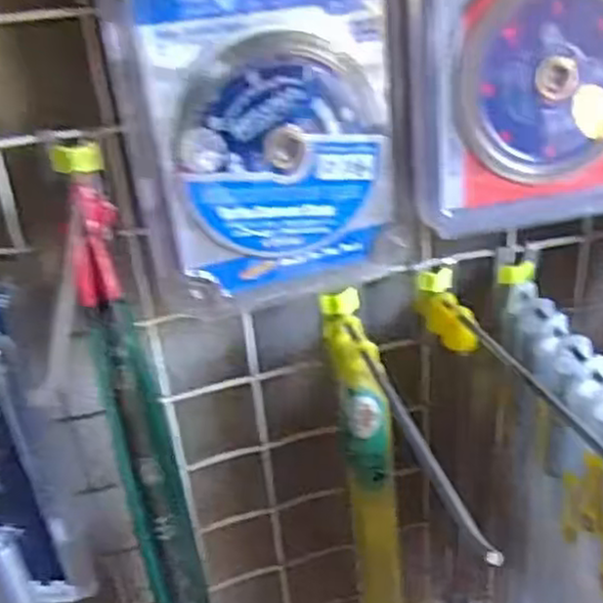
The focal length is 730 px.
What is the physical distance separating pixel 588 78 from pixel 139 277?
0.25 meters

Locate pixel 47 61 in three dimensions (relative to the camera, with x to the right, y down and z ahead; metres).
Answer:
(-0.131, -0.125, 0.395)

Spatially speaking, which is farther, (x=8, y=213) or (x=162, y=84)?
(x=8, y=213)

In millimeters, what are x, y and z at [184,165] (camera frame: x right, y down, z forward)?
(-53, -62, 342)

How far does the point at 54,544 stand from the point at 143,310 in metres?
0.12

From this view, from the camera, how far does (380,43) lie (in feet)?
1.15

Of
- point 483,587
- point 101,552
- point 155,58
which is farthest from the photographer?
point 483,587

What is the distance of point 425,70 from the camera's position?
35.2cm

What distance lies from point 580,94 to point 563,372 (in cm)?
14.3

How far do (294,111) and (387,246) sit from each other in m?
0.09

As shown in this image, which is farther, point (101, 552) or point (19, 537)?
point (101, 552)

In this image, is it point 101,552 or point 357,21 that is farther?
point 101,552

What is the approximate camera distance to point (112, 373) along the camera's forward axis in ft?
1.14

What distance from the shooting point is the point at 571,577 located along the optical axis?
390 mm

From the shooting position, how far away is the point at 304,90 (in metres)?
0.35

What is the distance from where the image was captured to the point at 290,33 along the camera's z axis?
1.106ft

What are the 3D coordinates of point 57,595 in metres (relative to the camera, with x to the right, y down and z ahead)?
(-0.118, 0.143, 0.366)

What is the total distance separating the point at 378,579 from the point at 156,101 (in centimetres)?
31.1

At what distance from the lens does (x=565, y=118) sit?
36.8 cm

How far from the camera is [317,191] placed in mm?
366

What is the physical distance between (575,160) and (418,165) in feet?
0.28

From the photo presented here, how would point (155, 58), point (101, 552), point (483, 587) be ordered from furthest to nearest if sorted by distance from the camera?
1. point (483, 587)
2. point (101, 552)
3. point (155, 58)

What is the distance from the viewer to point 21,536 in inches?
13.52
